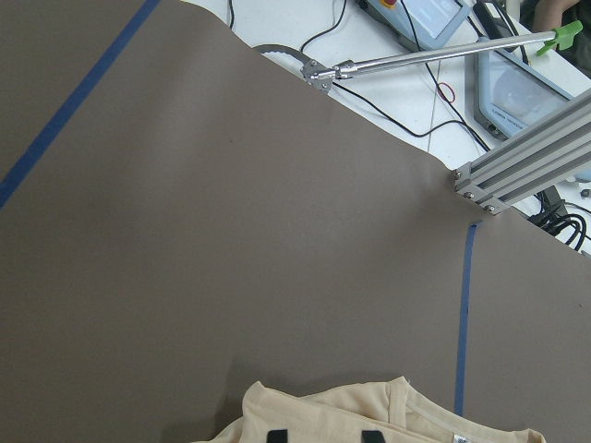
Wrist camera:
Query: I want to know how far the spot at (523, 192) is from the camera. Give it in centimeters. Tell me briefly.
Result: Along the camera's viewing axis, the spot at (523, 192) is 46.4 cm out.
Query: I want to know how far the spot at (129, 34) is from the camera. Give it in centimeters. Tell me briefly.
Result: Along the camera's viewing axis, the spot at (129, 34) is 37.5 cm out.
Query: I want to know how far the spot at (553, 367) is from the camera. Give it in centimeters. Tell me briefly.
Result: Along the camera's viewing axis, the spot at (553, 367) is 46.0 cm out.
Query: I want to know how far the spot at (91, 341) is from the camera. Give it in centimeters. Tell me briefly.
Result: Along the camera's viewing axis, the spot at (91, 341) is 27.4 cm out.
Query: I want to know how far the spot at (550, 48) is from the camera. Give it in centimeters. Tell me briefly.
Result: Along the camera's viewing axis, the spot at (550, 48) is 97.1 cm out.
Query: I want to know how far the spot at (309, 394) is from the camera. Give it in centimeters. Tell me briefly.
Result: Along the camera's viewing axis, the spot at (309, 394) is 32.5 cm out.
